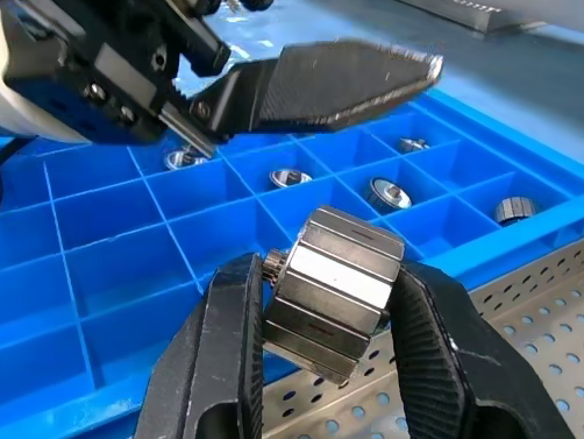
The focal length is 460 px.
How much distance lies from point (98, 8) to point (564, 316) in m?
0.274

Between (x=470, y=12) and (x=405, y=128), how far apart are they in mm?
420

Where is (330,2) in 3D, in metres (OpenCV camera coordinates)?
(0.068, -0.375, 0.800)

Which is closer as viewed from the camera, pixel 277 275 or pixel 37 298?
pixel 277 275

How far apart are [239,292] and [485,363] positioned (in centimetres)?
4.0

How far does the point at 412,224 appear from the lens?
28.0cm

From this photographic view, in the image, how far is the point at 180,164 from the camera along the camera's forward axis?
12.46 inches

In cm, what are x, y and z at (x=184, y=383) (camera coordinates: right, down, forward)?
(-1.5, 2.3, 6.2)

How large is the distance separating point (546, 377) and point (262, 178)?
206 millimetres

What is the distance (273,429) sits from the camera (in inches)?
7.88

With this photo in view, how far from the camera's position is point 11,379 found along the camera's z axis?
192mm

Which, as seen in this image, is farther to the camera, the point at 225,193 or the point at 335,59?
the point at 225,193

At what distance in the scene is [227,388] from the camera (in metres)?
0.060

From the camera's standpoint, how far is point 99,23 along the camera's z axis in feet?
0.364

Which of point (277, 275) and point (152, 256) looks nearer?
point (277, 275)

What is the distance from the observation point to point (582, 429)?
0.210 meters

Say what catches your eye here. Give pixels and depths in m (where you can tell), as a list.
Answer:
- bright blue compartmented plastic tray [80,297]
- shiny faceted silver metal roller [330,294]: 0.090 m

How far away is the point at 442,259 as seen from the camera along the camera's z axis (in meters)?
0.215
